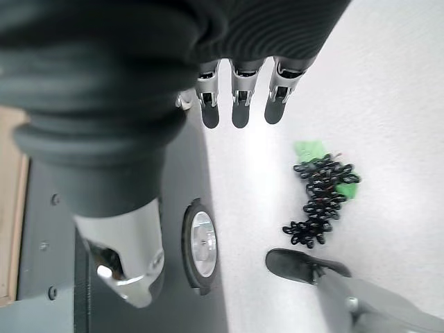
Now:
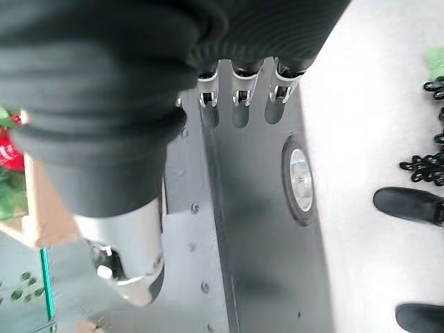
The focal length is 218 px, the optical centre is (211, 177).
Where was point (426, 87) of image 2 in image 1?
[295, 168]
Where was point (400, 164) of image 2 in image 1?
[283, 228]
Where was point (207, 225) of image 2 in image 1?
[63, 316]
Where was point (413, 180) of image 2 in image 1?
[293, 242]
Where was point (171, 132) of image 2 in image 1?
on the gripper
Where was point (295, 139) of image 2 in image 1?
[201, 202]
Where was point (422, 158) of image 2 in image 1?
[296, 224]
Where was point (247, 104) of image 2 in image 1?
on the gripper
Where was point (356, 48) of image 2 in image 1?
[248, 132]
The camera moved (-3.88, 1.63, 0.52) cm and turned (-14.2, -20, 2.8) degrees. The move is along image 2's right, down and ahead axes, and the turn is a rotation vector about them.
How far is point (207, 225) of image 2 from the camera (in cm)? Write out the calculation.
In image 1: (63, 316)
Lens distortion: small
With the camera's turn undone = (63, 316) rotated by (14.2, 20, -2.8) degrees = (169, 240)
Shift in x = 169 - 207 = -38 px
Pixels from centre = 169 - 211 = -42 px
Depth = (focal length * move right - pixels from centre * move ahead) / shift = (218 * (-3.88) - (-42) * 0.52) / (-38) = (-845.84 - (-21.84)) / (-38) = -824 / (-38) = 21.7 cm
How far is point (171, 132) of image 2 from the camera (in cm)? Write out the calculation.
In image 1: it moves with the camera, so can't triangulate
Estimated depth: about 6.1 cm
